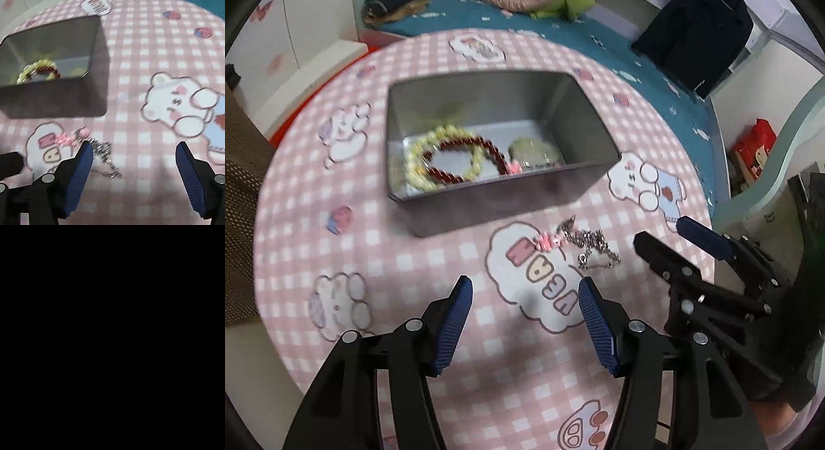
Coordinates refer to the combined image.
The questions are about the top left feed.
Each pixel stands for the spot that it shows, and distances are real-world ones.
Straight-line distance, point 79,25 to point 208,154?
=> ~20.1 cm
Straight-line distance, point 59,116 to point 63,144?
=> ~3.3 cm
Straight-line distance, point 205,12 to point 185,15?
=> ~4.5 cm
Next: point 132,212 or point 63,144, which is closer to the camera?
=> Point 132,212
